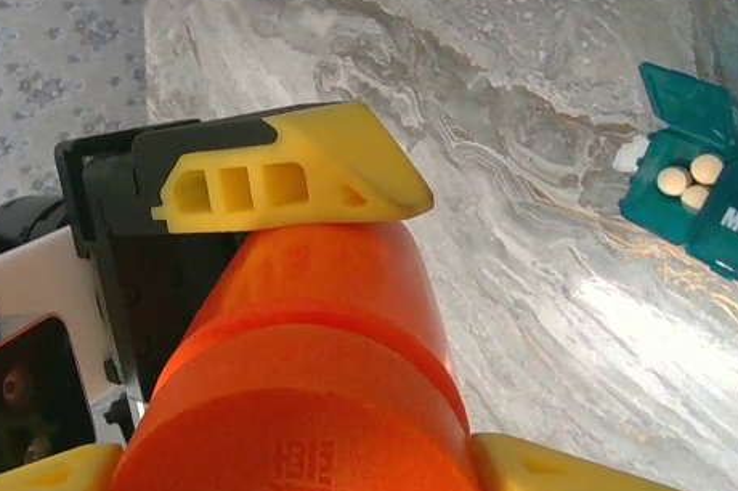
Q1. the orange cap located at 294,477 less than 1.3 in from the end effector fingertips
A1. yep

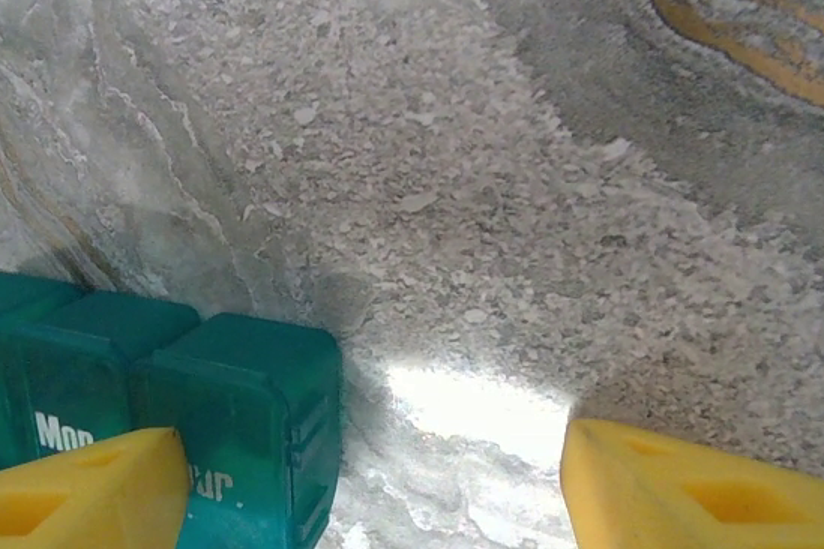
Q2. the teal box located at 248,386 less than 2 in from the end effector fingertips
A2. yep

